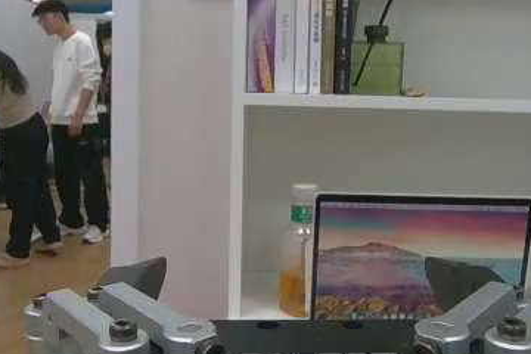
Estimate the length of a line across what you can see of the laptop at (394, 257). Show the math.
Real size ≈ 29.7 cm
Edge pixels: (313, 255), (527, 261)
Apparent size = √((527 − 313)² + (261 − 255)²) = 214 px
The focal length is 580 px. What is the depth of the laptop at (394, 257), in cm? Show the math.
Depth = focal length × real size / apparent size = 580 × 29.7 / 214 = 80.5 cm
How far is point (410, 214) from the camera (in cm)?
78.4
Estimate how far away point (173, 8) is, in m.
1.093
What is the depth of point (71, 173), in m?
3.917
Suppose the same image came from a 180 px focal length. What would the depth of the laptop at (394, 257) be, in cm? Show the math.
Depth = focal length × real size / apparent size = 180 × 29.7 / 214 = 25.0 cm
